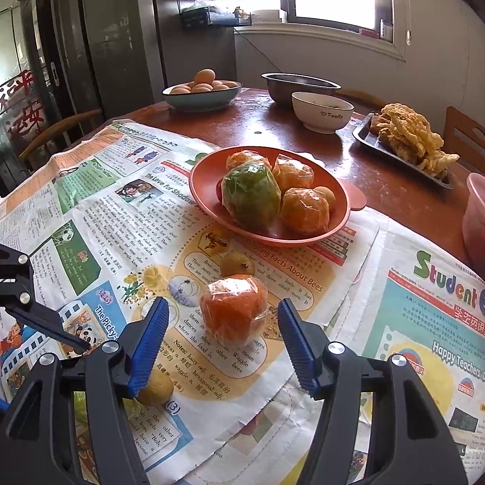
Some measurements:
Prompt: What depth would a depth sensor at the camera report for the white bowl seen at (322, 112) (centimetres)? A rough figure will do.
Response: Roughly 29cm.

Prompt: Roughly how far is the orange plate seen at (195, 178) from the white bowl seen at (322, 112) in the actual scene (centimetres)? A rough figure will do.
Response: About 25cm.

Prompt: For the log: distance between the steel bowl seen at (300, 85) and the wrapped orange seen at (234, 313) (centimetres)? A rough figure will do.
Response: Roughly 46cm.

